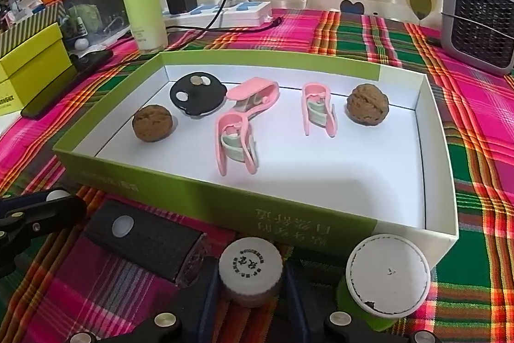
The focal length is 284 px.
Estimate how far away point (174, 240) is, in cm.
12.3
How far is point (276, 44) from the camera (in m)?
0.310
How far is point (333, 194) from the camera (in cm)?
15.4
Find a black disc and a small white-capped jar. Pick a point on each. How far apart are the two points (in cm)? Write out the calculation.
Black disc: pixel (198, 95), depth ≈ 21.3 cm
Small white-capped jar: pixel (250, 263), depth ≈ 11.4 cm
Offset across the image ≈ 11.4 cm
Depth offset = 21.3 - 11.4 = 9.9 cm
Total distance = √(offset across the image² + depth offset²) = √(11.4² + 9.9²) = 15.1 cm
